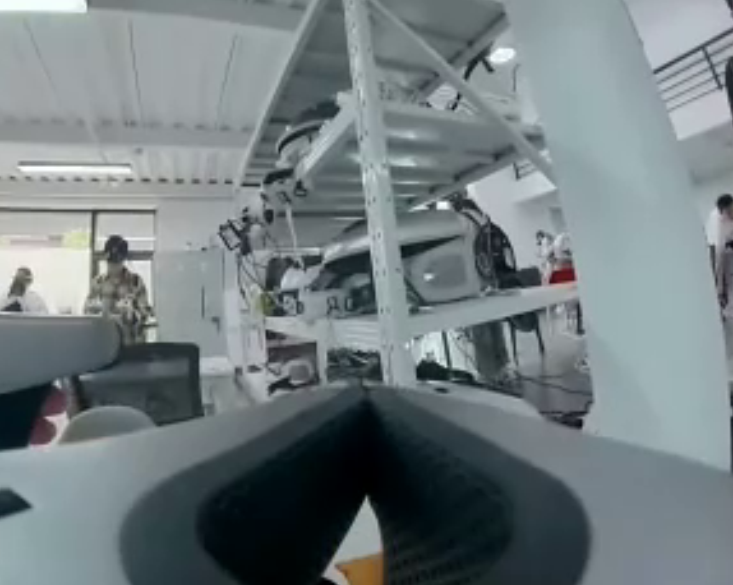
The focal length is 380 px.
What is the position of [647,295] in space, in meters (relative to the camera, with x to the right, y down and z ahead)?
(0.491, 0.028, 0.600)

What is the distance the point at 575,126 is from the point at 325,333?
25.48 inches

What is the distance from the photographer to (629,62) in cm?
57.9

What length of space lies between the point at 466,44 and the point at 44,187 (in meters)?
4.919

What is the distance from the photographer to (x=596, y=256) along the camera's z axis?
668mm

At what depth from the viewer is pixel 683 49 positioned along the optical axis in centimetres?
344.1

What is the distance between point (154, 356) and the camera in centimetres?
119.7

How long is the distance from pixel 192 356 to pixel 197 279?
3317 mm

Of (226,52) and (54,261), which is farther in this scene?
(54,261)

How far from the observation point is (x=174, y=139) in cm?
298.8

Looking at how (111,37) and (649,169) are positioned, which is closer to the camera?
(649,169)

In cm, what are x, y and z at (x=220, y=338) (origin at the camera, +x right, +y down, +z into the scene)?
(-161.9, 55.3, 430.5)

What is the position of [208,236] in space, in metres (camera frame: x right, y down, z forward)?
(-1.849, -0.598, 4.317)

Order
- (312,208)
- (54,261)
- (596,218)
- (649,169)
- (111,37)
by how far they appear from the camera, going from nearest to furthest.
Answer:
(649,169)
(596,218)
(312,208)
(111,37)
(54,261)

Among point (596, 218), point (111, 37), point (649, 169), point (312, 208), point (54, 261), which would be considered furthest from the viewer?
point (54, 261)

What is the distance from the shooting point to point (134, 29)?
5.633 ft

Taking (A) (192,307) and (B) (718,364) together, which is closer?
(B) (718,364)

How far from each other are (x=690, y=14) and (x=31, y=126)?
7945 millimetres

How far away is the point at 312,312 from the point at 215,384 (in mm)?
1131

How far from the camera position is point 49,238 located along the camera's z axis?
3749 millimetres

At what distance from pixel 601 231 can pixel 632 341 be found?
21.0 centimetres

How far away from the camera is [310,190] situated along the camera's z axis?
0.889m

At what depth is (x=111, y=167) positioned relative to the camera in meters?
3.029
